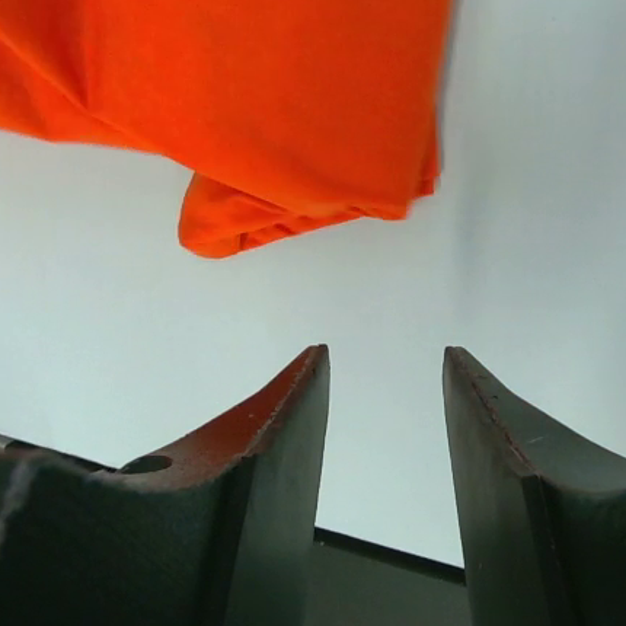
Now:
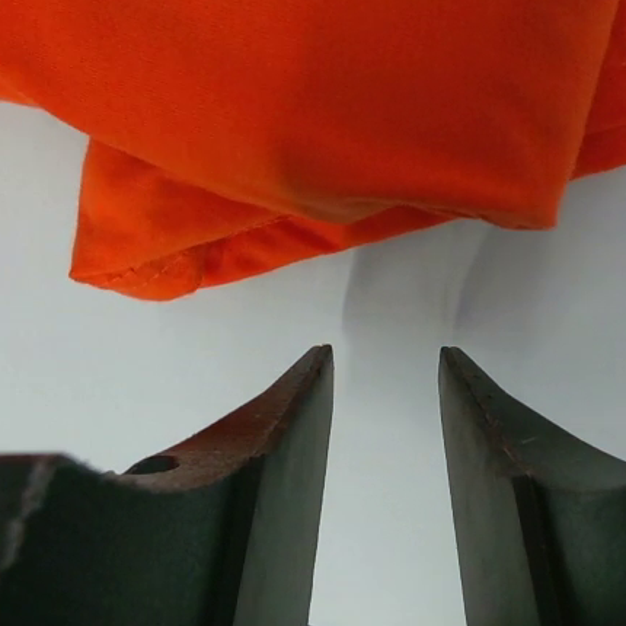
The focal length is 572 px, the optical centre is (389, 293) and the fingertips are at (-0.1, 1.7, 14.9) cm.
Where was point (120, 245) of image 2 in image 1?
[210, 229]
